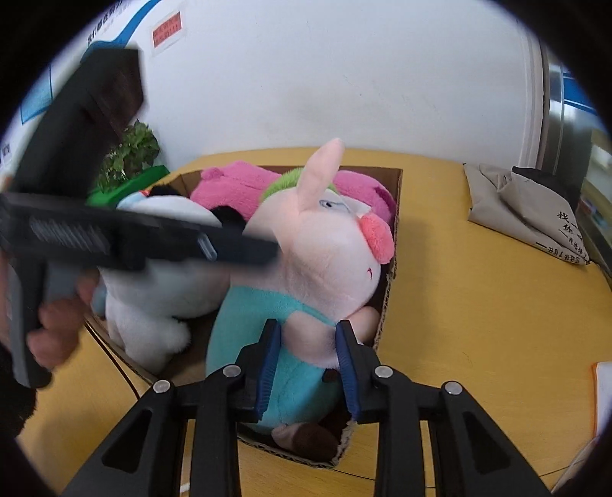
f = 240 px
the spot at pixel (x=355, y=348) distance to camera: 91mm
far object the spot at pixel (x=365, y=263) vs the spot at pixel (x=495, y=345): The spot at pixel (x=495, y=345)
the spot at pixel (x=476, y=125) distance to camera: 485mm
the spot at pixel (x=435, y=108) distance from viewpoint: 515mm
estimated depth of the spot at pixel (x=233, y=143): 876mm
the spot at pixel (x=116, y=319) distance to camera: 172mm
